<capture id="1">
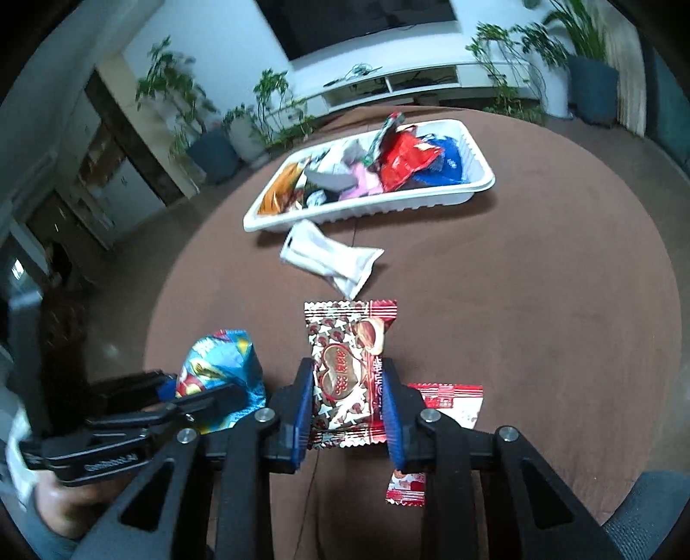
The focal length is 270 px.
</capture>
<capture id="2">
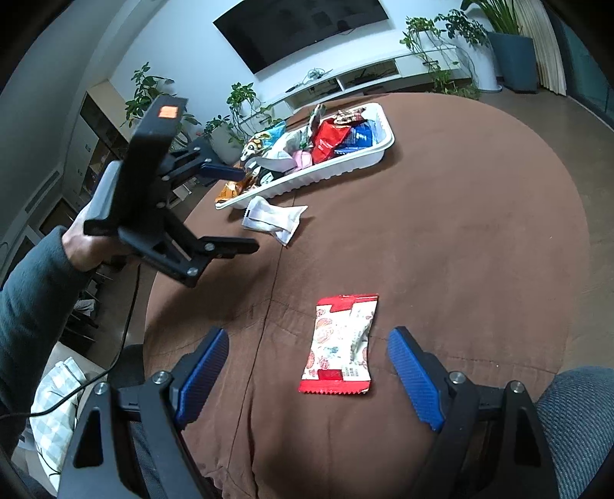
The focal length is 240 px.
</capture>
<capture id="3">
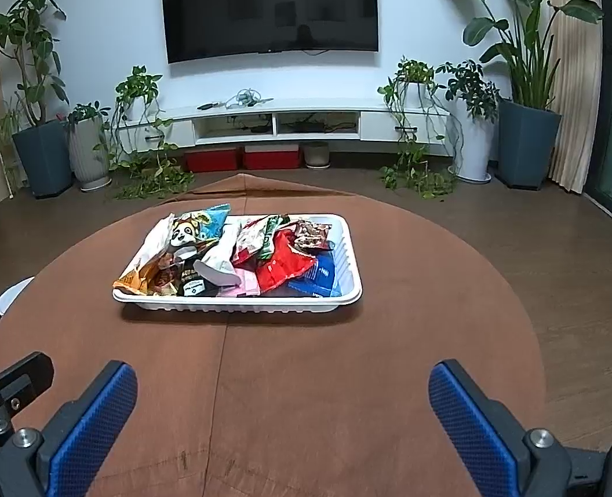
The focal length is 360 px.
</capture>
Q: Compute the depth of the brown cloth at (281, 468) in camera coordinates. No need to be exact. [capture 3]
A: 23 centimetres
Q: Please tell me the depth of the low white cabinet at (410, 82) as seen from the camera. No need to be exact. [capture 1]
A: 147 centimetres
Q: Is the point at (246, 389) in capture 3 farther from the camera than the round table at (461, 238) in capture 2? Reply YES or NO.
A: YES
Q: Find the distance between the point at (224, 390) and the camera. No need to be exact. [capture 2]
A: 16 centimetres
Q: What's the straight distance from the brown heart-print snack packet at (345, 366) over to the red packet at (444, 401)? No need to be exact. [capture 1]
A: 6 centimetres
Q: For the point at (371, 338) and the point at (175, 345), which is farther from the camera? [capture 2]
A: The point at (175, 345)
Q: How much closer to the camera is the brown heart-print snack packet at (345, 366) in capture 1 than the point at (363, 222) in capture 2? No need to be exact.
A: 9 centimetres
